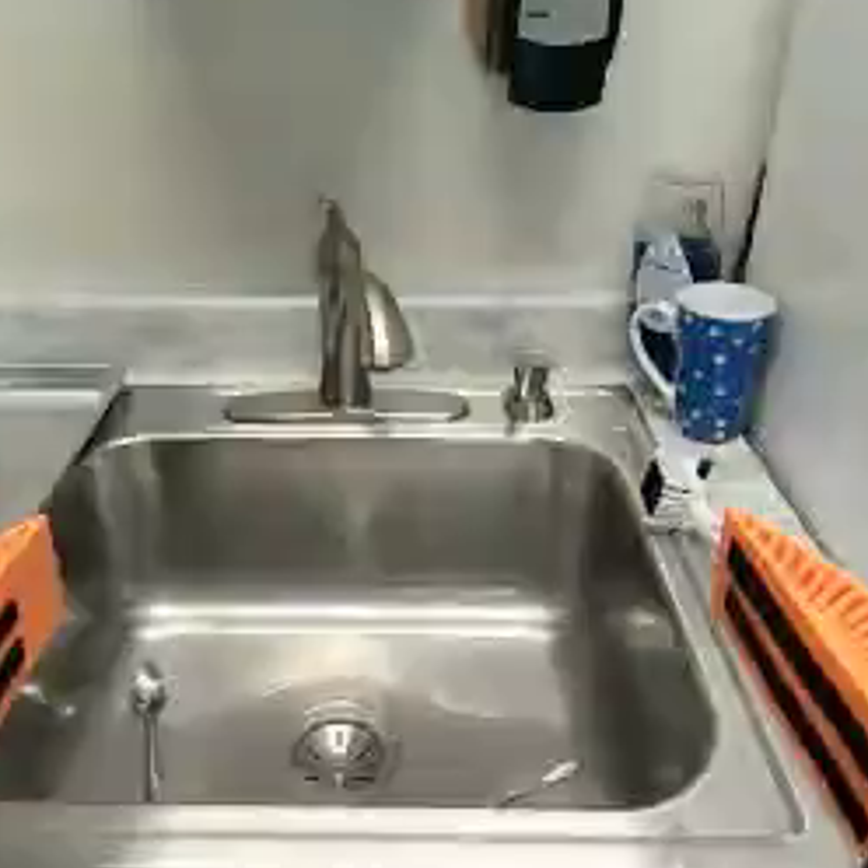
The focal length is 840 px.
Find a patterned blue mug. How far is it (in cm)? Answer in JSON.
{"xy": [722, 320], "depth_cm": 76.2}
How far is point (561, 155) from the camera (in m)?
0.879
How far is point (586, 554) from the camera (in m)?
0.837
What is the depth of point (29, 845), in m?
0.481
